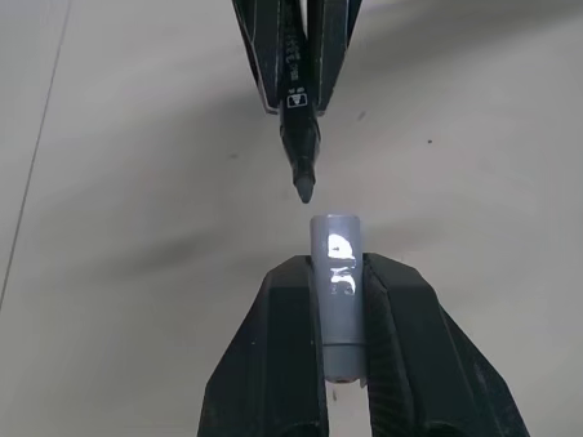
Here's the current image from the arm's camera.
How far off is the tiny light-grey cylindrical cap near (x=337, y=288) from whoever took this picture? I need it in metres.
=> The depth is 0.090 metres.
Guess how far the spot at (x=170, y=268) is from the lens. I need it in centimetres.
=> I'd say 23.1 centimetres.
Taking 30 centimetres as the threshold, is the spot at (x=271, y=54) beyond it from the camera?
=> no
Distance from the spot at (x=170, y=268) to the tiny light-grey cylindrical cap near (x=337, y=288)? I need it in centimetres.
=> Roughly 15.5 centimetres in a straight line.
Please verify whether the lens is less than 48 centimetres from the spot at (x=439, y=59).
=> yes
